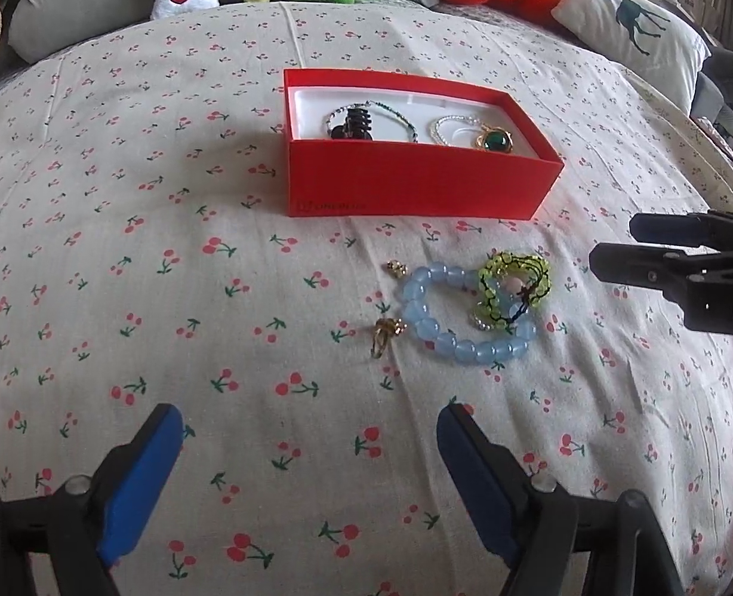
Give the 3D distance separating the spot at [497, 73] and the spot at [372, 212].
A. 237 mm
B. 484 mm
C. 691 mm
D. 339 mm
D
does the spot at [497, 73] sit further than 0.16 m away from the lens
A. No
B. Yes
B
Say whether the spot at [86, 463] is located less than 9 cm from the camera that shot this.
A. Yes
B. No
B
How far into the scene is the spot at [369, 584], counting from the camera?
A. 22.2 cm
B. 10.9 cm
B
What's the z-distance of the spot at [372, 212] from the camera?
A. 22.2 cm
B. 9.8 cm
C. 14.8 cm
A
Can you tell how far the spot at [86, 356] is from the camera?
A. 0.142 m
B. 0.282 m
A
